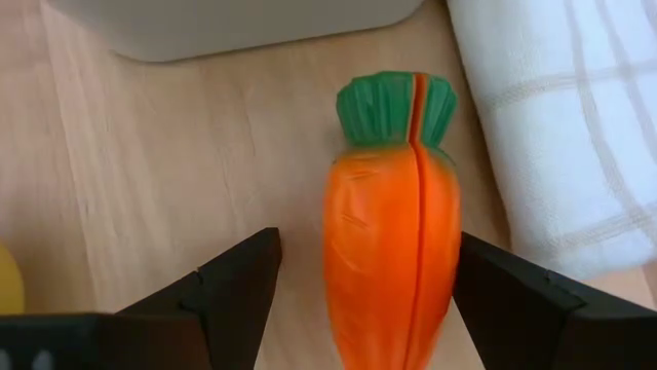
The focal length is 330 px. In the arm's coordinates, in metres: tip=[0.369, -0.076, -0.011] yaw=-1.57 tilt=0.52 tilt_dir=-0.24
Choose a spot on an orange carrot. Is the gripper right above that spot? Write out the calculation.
Orange carrot: pixel (390, 247)
Where the gripper would land: (361, 246)
Gap right in the image ≈ -0.003 m
Gap up in the image ≈ 0.000 m
Image right, in the arm's axes = (cos(yaw), sin(yaw)) = (cos(-1.57), sin(-1.57)) = (0.001, -1.000)
Image up, in the arm's axes = (-sin(yaw), cos(yaw)) = (1.000, 0.001)
Move = gap right × image right + gap up × image up = -0.003 × (0.001, -1.000) + 0.000 × (1.000, 0.001) = (0.000, 0.003) m
New position = tip + move = (0.369, -0.076) + (0.000, 0.003) = (0.369, -0.073) m
Length of the move = √(0.000² + 0.003²) = 0.003 m
Lined up (within 0.02 m)? 0.003 < 0.02, so yes
